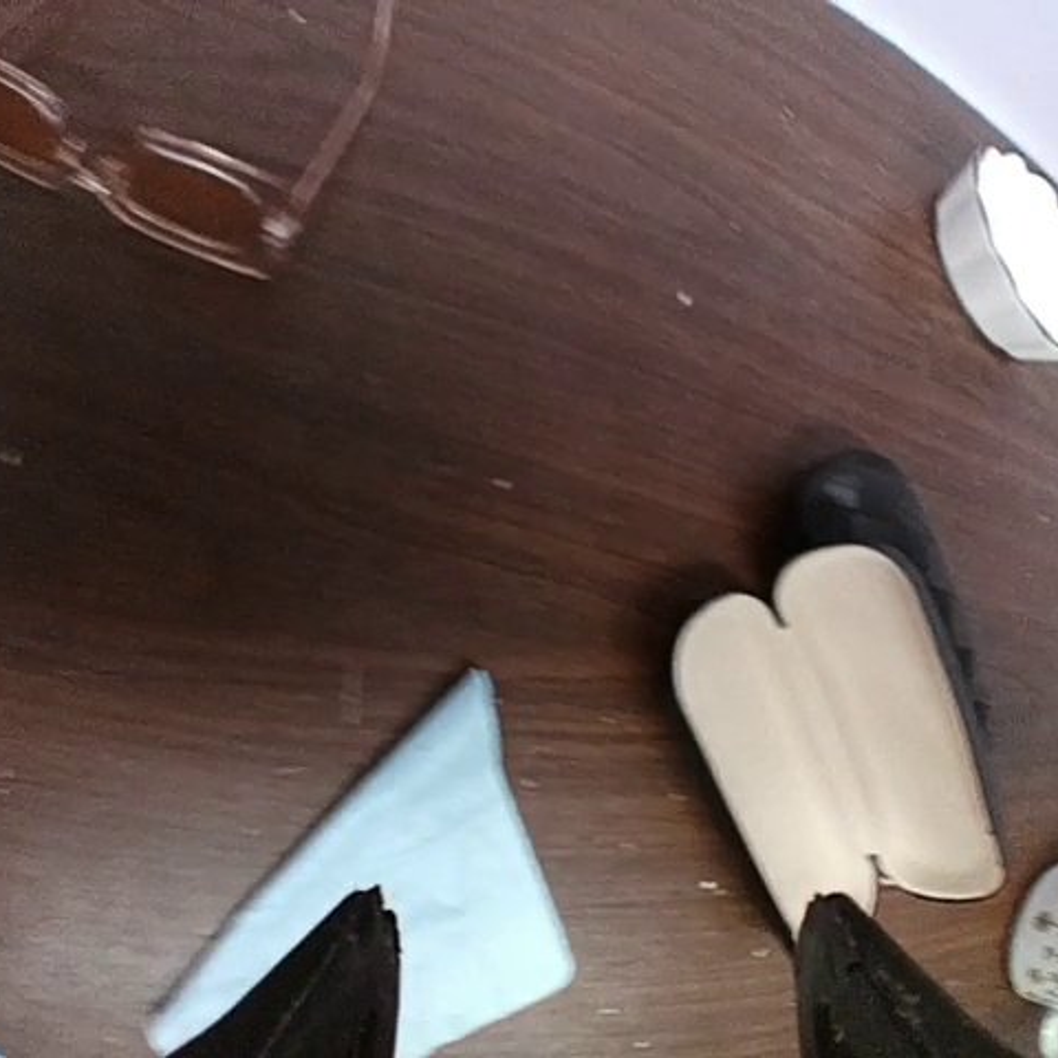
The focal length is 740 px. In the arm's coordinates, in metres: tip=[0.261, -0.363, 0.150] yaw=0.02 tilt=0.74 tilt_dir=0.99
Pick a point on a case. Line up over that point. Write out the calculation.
Case: pixel (838, 739)
Spot straight below the gripper: (392, 790)
Error right in the picture ~ 0.164 m
Error up in the picture ~ 0.011 m
Picture right, in the arm's axes = (cos(yaw), sin(yaw)) = (cos(0.02), sin(0.02)) = (1.000, 0.020)
Picture up, in the arm's axes = (-sin(yaw), cos(yaw)) = (-0.020, 1.000)
Move = error right * picture right + error up * picture up = 0.164 * (1.000, 0.020) + 0.011 * (-0.020, 1.000) = (0.164, 0.014) m
Target = tip + move = (0.261, -0.363) + (0.164, 0.014) = (0.425, -0.349) m
Distance to move = sqrt(0.164**2 + 0.014**2) = 0.165 m
Lined up before moving (within 0.02 m)? 0.165 >= 0.02, so no
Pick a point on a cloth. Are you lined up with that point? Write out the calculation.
Cloth: pixel (430, 832)
Spot straight below the gripper: (392, 790)
Error right in the picture ~ 0.013 m
Error up in the picture ~ -0.013 m
Picture right, in the arm's axes = (cos(yaw), sin(yaw)) = (cos(0.02), sin(0.02)) = (1.000, 0.020)
Picture up, in the arm's axes = (-sin(yaw), cos(yaw)) = (-0.020, 1.000)
Move = error right * picture right + error up * picture up = 0.013 * (1.000, 0.020) + (-0.013) * (-0.020, 1.000) = (0.013, -0.013) m
Target = tip + move = (0.261, -0.363) + (0.013, -0.013) = (0.274, -0.376) m
Distance to move = sqrt(0.013**2 + (-0.013)**2) = 0.018 m
Lined up (within 0.02 m)? 0.018 < 0.02, so yes
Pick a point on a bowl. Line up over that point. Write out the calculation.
Bowl: pixel (1023, 276)
Spot straight below the gripper: (392, 790)
Error right in the picture ~ 0.315 m
Error up in the picture ~ 0.249 m
Picture right, in the arm's axes = (cos(yaw), sin(yaw)) = (cos(0.02), sin(0.02)) = (1.000, 0.020)
Picture up, in the arm's axes = (-sin(yaw), cos(yaw)) = (-0.020, 1.000)
Move = error right * picture right + error up * picture up = 0.315 * (1.000, 0.020) + 0.249 * (-0.020, 1.000) = (0.310, 0.255) m
Target = tip + move = (0.261, -0.363) + (0.310, 0.255) = (0.571, -0.108) m
Distance to move = sqrt(0.310**2 + 0.255**2) = 0.401 m
Lined up before moving (within 0.02 m)? 0.401 >= 0.02, so no
